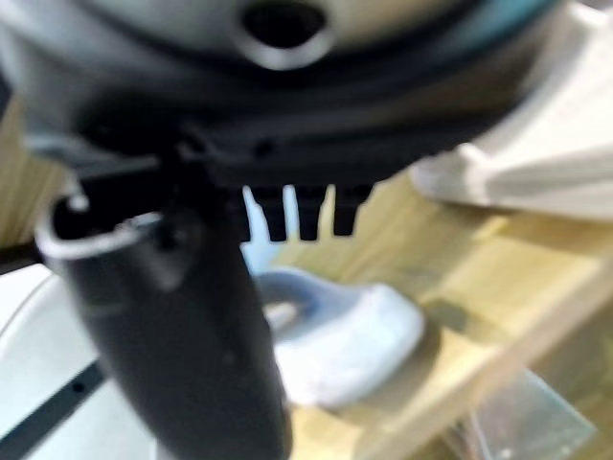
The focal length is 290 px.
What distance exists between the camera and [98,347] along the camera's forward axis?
57 millimetres

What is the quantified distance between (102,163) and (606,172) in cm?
12.9

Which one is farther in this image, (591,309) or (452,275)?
(452,275)

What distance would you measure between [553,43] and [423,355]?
0.13 metres

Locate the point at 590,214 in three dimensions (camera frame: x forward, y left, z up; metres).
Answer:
(0.090, -0.090, 0.008)

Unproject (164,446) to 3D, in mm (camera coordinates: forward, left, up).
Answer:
(70, 35, -51)

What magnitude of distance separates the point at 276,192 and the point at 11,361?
0.59 metres

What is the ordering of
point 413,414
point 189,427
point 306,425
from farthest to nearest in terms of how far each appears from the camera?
point 306,425 → point 413,414 → point 189,427

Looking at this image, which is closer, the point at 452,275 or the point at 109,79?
the point at 109,79

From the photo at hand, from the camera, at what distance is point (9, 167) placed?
231 millimetres

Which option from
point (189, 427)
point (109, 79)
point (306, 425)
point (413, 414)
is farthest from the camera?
point (306, 425)

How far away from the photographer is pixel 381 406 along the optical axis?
11.1 centimetres

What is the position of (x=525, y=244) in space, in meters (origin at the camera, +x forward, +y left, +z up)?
(0.106, -0.081, -0.002)

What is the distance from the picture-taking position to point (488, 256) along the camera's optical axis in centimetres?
11.7

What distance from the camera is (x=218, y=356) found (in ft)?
0.21

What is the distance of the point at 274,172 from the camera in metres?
0.06

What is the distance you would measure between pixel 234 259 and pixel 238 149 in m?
0.02

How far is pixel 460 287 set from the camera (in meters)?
0.12

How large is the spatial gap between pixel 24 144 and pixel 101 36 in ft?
0.91

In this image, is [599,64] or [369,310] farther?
[369,310]

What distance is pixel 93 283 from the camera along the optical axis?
0.05 m

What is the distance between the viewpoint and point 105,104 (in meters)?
0.05

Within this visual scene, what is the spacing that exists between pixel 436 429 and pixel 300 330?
0.257ft
